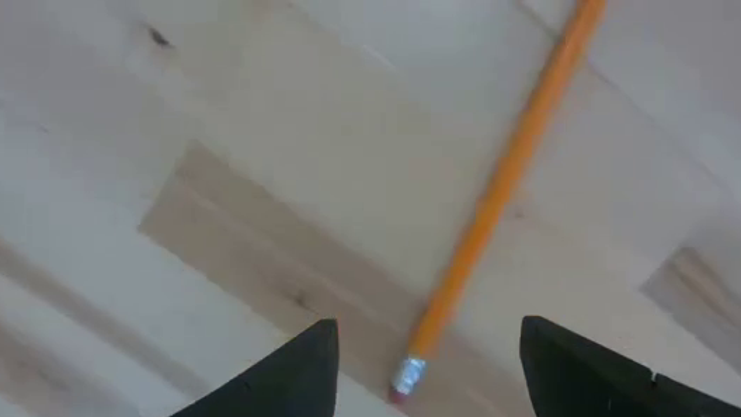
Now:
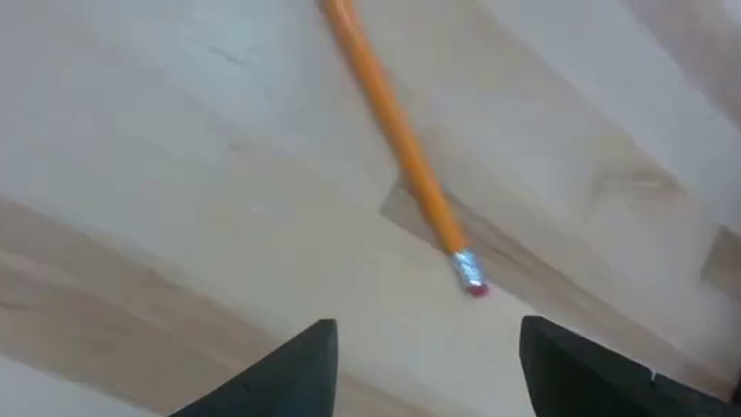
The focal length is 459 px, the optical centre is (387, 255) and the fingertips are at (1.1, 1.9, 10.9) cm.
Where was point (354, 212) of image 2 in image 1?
[615, 287]
